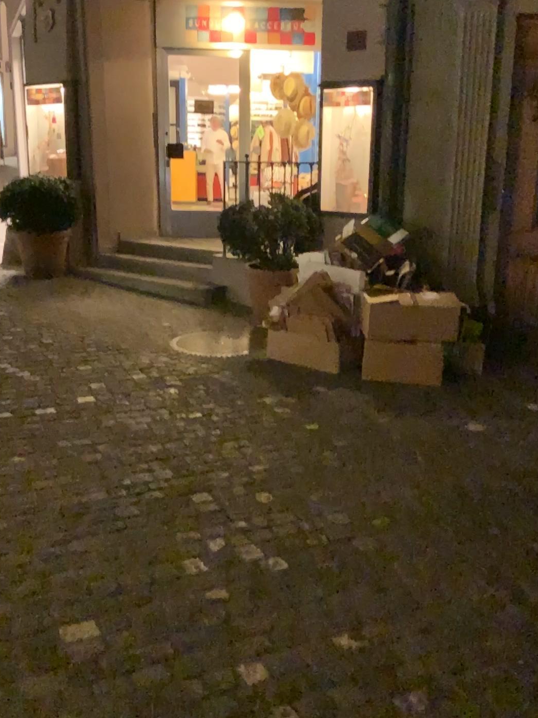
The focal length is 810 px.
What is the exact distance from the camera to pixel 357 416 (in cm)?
458

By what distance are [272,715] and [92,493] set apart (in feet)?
5.08

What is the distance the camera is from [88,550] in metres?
2.94

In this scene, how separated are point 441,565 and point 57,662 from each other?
1385mm

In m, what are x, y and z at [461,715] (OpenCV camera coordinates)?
(0.50, 0.93, 2.13)

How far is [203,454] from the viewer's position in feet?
12.7

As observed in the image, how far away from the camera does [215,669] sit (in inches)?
90.0

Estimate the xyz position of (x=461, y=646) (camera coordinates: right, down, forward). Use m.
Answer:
(0.58, 0.87, 2.46)

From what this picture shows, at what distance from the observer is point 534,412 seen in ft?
15.3

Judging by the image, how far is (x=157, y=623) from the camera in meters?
2.51

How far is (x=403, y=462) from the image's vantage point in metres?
3.93

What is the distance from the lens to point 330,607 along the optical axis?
2625 millimetres

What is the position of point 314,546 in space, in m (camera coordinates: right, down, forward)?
(0.17, 0.70, 3.05)

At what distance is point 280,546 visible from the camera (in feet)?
9.94
